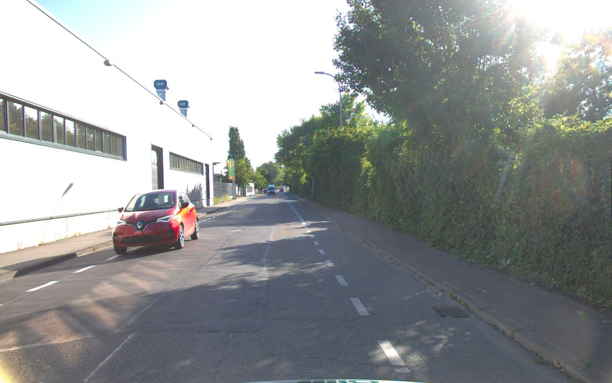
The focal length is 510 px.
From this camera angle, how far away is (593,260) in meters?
7.05

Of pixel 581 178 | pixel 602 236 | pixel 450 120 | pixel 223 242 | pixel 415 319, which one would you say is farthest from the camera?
pixel 223 242

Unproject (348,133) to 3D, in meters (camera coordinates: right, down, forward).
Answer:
(2.40, -3.31, 32.50)

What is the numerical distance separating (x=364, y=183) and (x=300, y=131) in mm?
33899

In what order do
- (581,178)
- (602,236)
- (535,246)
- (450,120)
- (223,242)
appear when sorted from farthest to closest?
(223,242) > (450,120) > (535,246) > (581,178) > (602,236)

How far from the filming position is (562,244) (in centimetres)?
779

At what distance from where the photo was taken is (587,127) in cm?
748

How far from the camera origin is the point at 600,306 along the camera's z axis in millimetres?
6208

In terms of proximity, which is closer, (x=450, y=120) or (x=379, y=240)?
(x=450, y=120)

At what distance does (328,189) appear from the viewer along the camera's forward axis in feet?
142

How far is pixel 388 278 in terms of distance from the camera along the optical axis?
8.99 meters

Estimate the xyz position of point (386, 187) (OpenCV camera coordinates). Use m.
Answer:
(2.93, -0.05, 20.00)

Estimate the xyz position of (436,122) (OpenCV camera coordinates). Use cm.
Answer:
(300, -150, 1234)

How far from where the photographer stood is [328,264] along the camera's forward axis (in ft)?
35.0

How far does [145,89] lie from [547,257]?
25982 millimetres

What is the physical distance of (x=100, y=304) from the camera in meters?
7.00

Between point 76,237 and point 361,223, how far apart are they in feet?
36.2

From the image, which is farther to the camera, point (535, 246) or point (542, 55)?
point (542, 55)

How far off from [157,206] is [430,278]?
965 centimetres

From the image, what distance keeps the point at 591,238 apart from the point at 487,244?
358cm

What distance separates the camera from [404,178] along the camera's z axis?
654 inches

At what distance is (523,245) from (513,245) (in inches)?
11.9

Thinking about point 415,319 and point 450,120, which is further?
point 450,120
